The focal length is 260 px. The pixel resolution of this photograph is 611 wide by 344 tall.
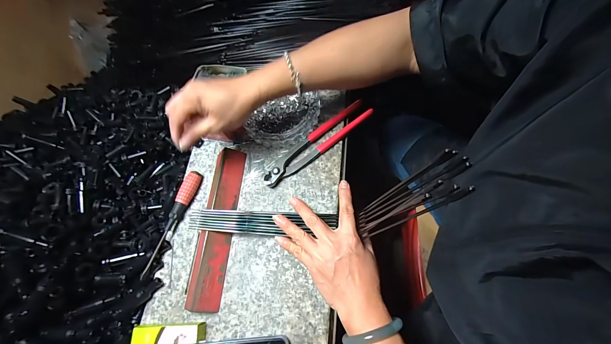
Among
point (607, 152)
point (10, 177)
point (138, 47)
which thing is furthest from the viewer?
point (138, 47)

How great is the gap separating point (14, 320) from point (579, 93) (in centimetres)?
62.8

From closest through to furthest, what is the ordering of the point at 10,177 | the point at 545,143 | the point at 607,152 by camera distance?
the point at 607,152, the point at 545,143, the point at 10,177

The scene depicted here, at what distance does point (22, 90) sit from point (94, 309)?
0.453 meters

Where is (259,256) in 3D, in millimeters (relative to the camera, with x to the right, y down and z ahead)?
(-64, 117, 368)

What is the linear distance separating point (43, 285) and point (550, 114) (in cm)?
57.9

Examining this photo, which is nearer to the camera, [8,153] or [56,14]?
[8,153]

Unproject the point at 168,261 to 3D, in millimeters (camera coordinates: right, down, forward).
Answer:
(-204, 134, 393)

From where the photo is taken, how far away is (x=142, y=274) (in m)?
0.378

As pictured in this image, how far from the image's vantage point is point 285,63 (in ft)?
1.037

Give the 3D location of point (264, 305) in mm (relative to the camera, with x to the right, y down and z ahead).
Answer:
(-53, 173, 342)

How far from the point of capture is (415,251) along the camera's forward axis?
631 millimetres

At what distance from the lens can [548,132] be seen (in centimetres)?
22.5

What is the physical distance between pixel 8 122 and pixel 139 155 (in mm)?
246

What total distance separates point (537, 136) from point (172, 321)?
1.536 ft

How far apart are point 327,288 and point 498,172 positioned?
23.1 centimetres

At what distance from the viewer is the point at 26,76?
1.698ft

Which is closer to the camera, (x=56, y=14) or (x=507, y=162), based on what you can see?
(x=507, y=162)

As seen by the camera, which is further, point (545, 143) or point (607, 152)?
point (545, 143)

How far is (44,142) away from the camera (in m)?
0.451

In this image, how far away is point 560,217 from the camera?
0.214m

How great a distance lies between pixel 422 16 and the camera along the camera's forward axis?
28.4 cm

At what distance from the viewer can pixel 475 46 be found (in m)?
0.255
